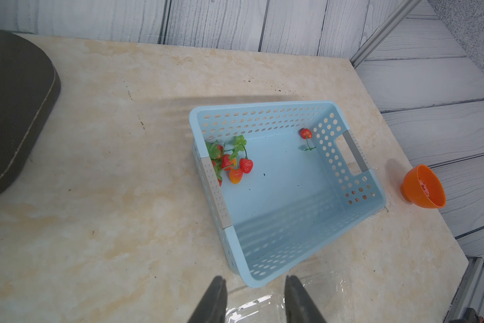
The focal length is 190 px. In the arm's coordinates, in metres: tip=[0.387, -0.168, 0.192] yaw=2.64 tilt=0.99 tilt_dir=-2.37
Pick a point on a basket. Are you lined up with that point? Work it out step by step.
Basket: pixel (266, 122)
Going straight down, the gripper lands at: (191, 273)
Gap right in the image ≈ 0.092 m
Gap up in the image ≈ 0.219 m
Image right, in the arm's axes = (cos(yaw), sin(yaw)) = (cos(2.64), sin(2.64)) = (-0.877, 0.481)
Image up, in the arm's axes = (-sin(yaw), cos(yaw)) = (-0.481, -0.877)
Move = gap right × image right + gap up × image up = 0.092 × (-0.877, 0.481) + 0.219 × (-0.481, -0.877) = (-0.186, -0.148) m
New position = tip + move = (0.387, -0.168) + (-0.186, -0.148) = (0.201, -0.316) m
Distance to move = √((-0.186)² + (-0.148)²) = 0.238 m
Lined up (within 0.02 m)? 0.238 ≥ 0.02, so no
